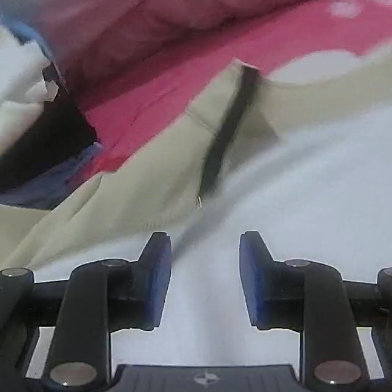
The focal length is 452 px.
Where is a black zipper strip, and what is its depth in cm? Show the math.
Position in the image: (227, 132)
Opposite edges: (198, 203), (255, 68)
Apparent size = √((255 - 198)² + (203 - 68)²) = 147 px
Actual size ≈ 10.7 cm
Depth = focal length · actual size / apparent size = 452 · 10.7 / 147 = 32.9 cm
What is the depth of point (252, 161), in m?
0.335
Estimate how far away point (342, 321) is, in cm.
7.4
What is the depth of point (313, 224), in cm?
27.3
